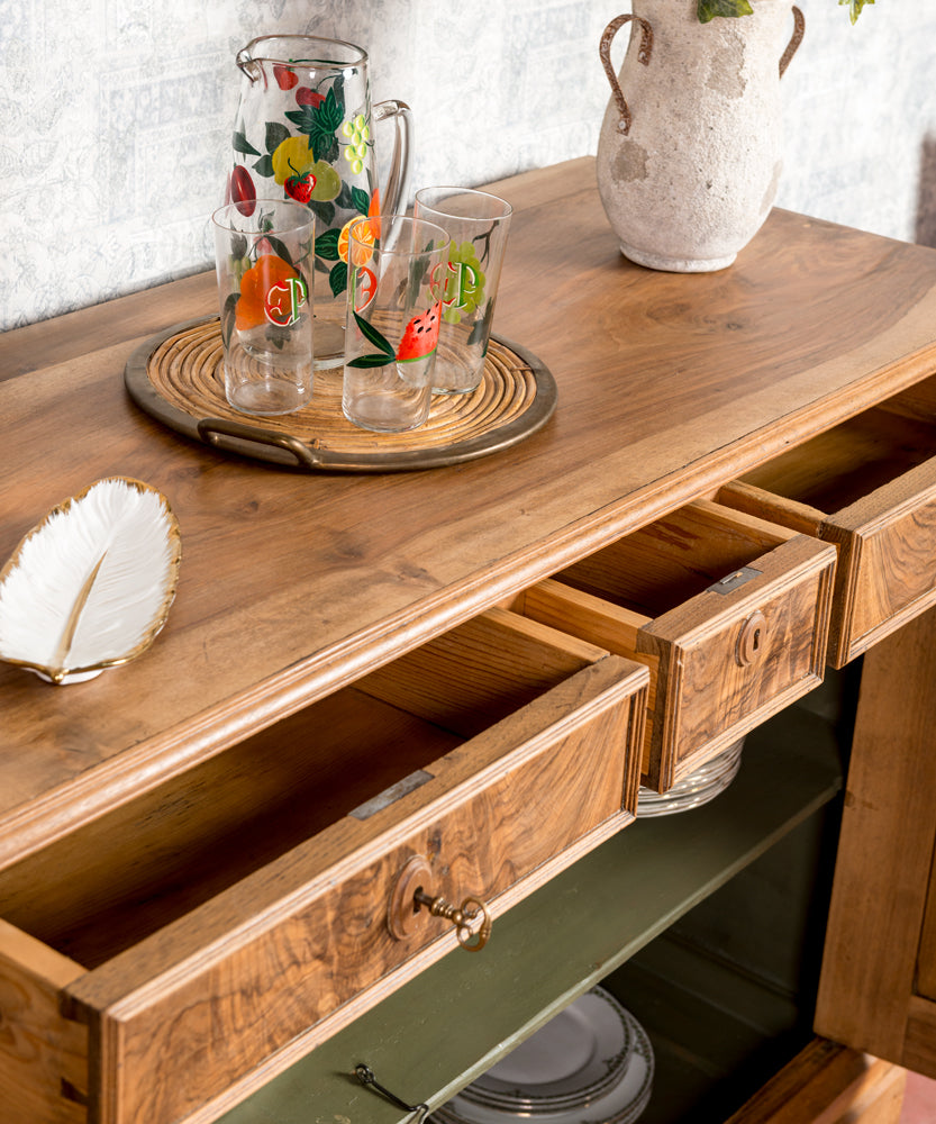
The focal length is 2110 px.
**Which sits further from the lens, the brass key in lock at x=436, y=906 or the glass pitcher?**
The glass pitcher.

**Judging from the image, how far is the brass key in lock at x=436, y=906 from the spot at x=115, y=257? No need to be exact.**
About 2ft.

**the camera and the spot at x=538, y=857 more than 10ft apart? Yes or no?**
No.

**i need the depth for the rattan tray
No need to be exact.**
About 5ft.

**From where this photo was taken, how far away is the drinking glass at x=393, y=320? No need to be exact.**
About 5ft.

**In this photo, does the spot at x=407, y=487 lie less than 3ft from the point the shot was taken from? Yes or no?**
No.

**Which is closer to the camera if you compare the spot at x=115, y=257 and the spot at x=239, y=489?**
The spot at x=239, y=489.

